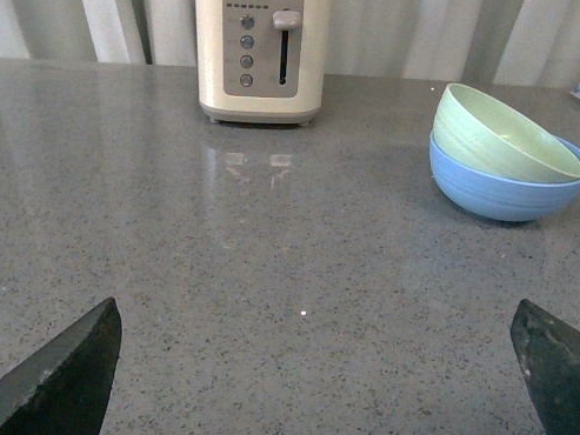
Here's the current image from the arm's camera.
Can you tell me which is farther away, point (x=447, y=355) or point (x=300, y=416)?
Point (x=447, y=355)
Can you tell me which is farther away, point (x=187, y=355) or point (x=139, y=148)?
Point (x=139, y=148)
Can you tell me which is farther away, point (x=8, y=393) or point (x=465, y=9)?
Point (x=465, y=9)
